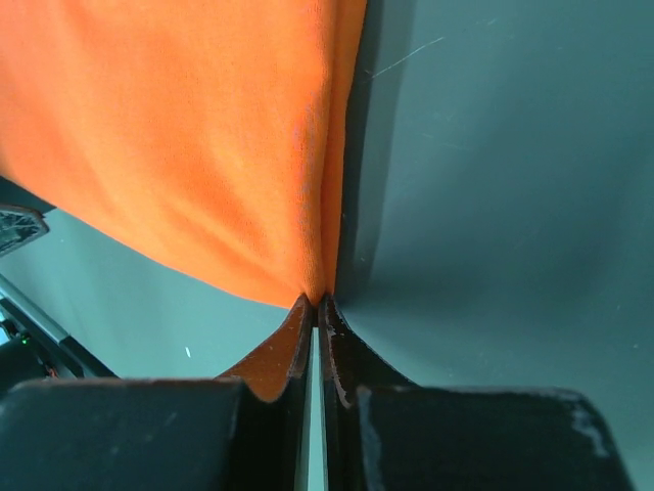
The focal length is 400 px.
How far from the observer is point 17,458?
30 mm

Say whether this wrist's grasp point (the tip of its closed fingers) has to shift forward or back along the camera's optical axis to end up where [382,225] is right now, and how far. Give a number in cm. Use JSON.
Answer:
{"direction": "back", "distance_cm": 2.8}

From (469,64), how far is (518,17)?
0.041 ft

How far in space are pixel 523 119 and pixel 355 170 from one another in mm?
47

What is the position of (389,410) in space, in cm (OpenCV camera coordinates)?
(0.5, 1.3, 3.2)

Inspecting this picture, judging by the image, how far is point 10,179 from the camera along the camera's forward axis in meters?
0.204

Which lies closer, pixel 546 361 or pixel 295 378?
pixel 295 378

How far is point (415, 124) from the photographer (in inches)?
4.00

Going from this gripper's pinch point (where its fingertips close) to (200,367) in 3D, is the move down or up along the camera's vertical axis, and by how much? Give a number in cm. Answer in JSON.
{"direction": "down", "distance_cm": 5.3}

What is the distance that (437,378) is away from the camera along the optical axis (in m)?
0.134

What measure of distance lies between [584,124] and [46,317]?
0.531 metres

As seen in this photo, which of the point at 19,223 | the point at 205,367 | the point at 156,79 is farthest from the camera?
the point at 205,367

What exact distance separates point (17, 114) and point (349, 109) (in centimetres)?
16.3

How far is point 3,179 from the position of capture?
8.53 inches

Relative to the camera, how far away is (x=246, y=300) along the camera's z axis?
0.184m

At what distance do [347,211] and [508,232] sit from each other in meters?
0.048

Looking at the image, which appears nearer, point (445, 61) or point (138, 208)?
point (445, 61)

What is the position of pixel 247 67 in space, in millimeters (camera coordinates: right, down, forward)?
(-21, -49, 108)

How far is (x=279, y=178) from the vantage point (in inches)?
4.58

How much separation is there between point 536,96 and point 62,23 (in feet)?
0.520

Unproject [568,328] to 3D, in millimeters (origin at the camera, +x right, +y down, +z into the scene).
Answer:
(62, 20, 101)

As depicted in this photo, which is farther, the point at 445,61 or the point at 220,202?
the point at 220,202

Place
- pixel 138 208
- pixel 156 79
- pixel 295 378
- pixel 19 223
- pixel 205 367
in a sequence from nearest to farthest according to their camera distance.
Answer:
pixel 295 378
pixel 156 79
pixel 138 208
pixel 19 223
pixel 205 367

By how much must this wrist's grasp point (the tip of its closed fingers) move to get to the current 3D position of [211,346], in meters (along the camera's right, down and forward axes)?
(-0.062, 0.035, 0.077)

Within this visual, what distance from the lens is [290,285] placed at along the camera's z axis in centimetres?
13.5

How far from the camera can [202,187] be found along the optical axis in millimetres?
134

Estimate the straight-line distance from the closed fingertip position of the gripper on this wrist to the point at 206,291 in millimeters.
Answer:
77
